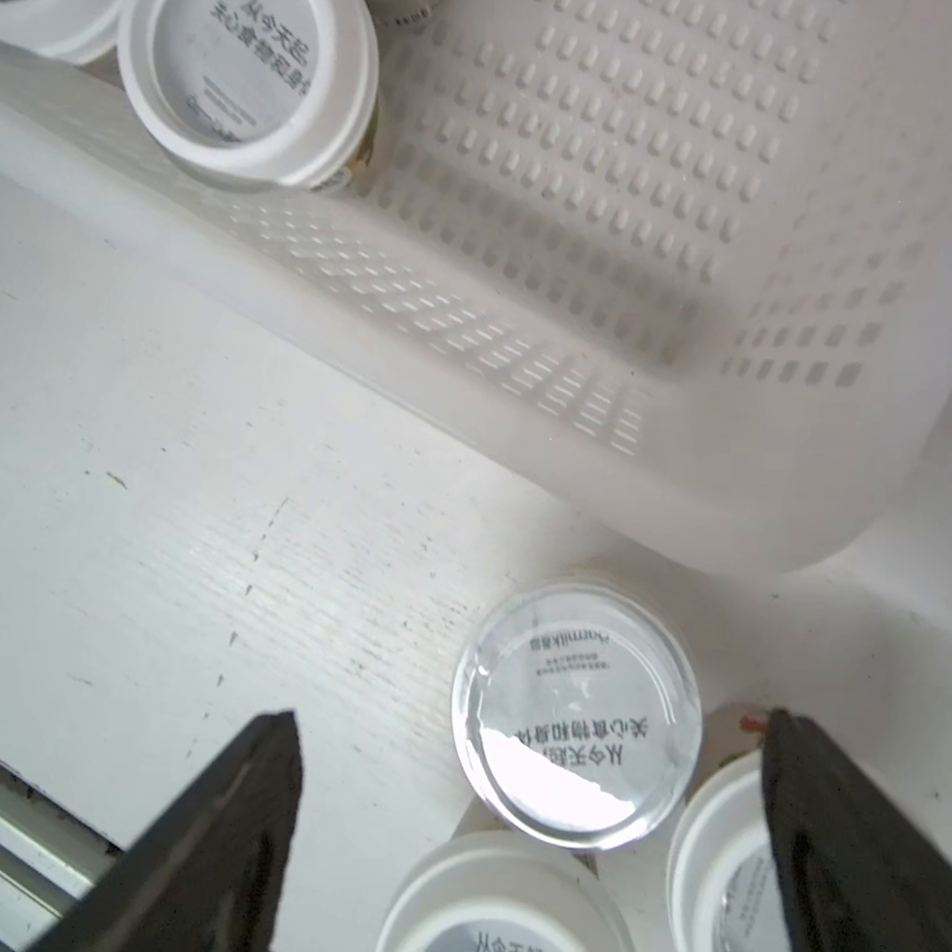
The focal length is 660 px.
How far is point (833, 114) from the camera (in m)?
0.239
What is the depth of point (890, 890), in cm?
6.6
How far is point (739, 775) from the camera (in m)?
0.172
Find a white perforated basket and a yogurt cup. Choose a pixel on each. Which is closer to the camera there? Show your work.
White perforated basket: pixel (756, 81), depth ≈ 24.9 cm
Yogurt cup: pixel (250, 64), depth ≈ 19.0 cm
Compare the depths: 19.0 < 24.9
Closer to the camera: yogurt cup
